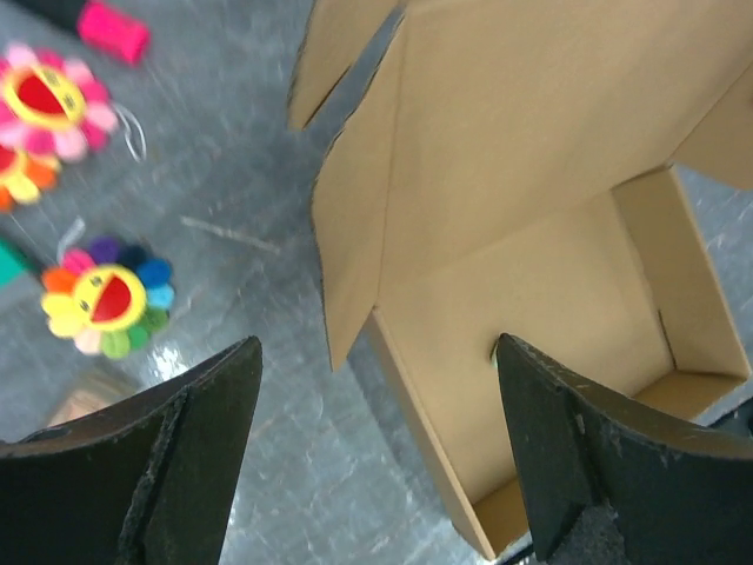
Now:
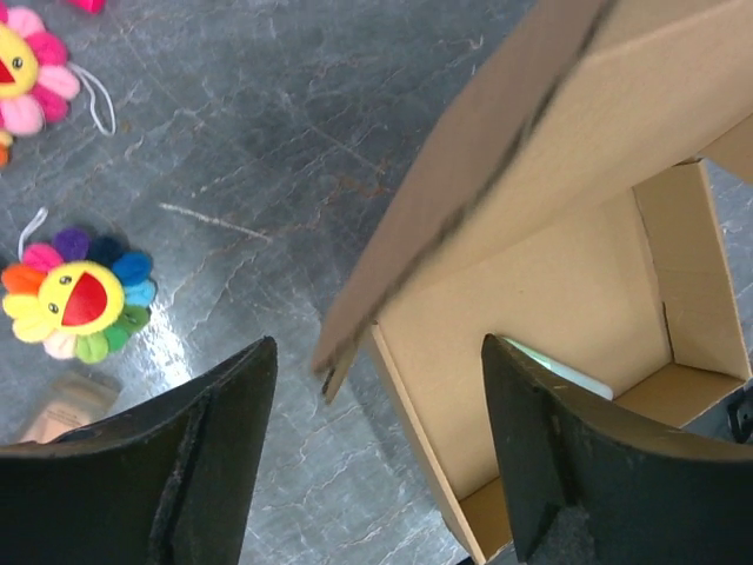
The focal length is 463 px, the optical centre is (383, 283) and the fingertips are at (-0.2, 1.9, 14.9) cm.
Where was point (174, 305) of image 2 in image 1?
[191, 309]
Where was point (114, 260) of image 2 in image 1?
[139, 265]
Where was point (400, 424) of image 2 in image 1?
[406, 428]
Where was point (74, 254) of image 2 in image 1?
[105, 259]
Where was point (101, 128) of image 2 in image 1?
[134, 156]
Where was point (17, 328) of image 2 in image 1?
[52, 324]
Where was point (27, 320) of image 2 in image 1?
[61, 317]
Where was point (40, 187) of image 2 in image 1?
[81, 205]
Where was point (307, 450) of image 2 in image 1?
[314, 452]
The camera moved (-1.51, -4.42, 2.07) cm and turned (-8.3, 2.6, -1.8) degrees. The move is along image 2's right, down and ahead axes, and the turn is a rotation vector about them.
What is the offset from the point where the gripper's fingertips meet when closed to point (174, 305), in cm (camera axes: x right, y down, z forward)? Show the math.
In image 1: (191, 309)
Lens distortion: small
With the camera's turn undone = (191, 309) rotated by (8.3, -2.6, 1.8) degrees = (165, 235)
Disparity in y = 235 - 305 = -70 px
Pixels from centre = 235 - 283 = -48 px
Depth = (focal length × move down - pixels from centre × move ahead) / disparity = (463 × (-4.42) - (-48) × 2.07) / (-70) = (-2046.46 - (-99.36)) / (-70) = -1947.1 / (-70) = 27.8 cm
Right of the camera = (x - centre x) × depth / focal length = (174 - 383) × 27.8 / 463 = -12.5 cm
Down from the camera = (y - centre y) × depth / focal length = (305 - 283) × 27.8 / 463 = 1.3 cm
Offset = (right, down, depth) - fingertips = (-12.5, 1.3, 27.8) - (-0.2, 1.9, 14.9) = (-12.3, -0.6, 12.9) cm
Is that point where the fingertips would close? no
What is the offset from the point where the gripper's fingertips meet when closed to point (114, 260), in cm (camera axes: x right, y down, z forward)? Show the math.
In image 1: (139, 265)
Lens distortion: small
With the camera's turn undone = (139, 265) rotated by (8.3, -2.6, 1.8) degrees = (109, 187)
Disparity in y = 187 - 260 = -73 px
Pixels from centre = 187 - 283 = -96 px
Depth = (focal length × move down - pixels from centre × move ahead) / disparity = (463 × (-4.42) - (-96) × 2.07) / (-73) = (-2046.46 - (-198.72)) / (-73) = -1847.74 / (-73) = 25.3 cm
Right of the camera ≈ -14.9 cm
Down from the camera ≈ -1.3 cm
Offset = (right, down, depth) - fingertips = (-14.9, -1.3, 25.3) - (-0.2, 1.9, 14.9) = (-14.7, -3.2, 10.4) cm
Is that point where the fingertips would close? no
